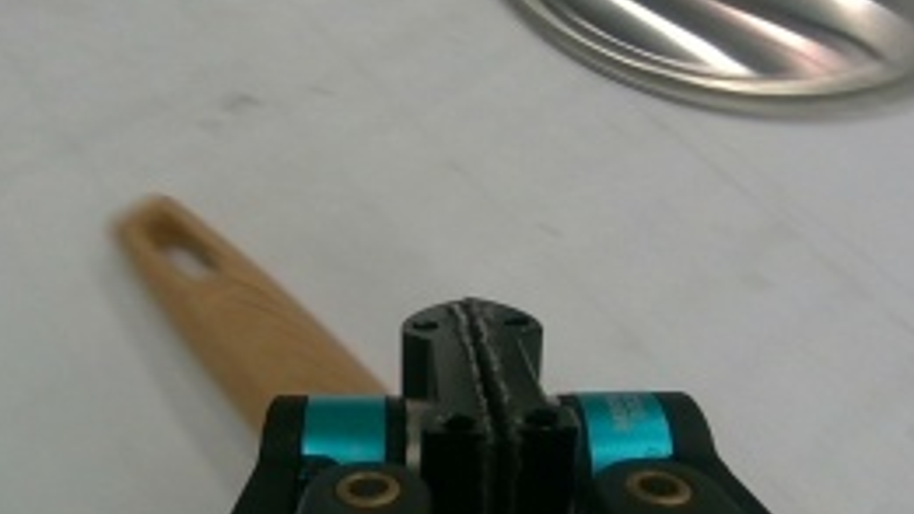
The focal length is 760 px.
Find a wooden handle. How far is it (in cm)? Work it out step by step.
Location: (264, 347)
Edges: (200, 357), (272, 285)
Size in pixels = sqrt((272 - 200)^2 + (357 - 285)^2) = 102 px
Actual size: about 2.1 cm
Depth = focal length * actual size / size in pixels = 760 * 2.1 / 102 = 15.6 cm
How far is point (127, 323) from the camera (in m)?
0.161
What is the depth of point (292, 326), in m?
0.152
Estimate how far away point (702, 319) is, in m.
0.157
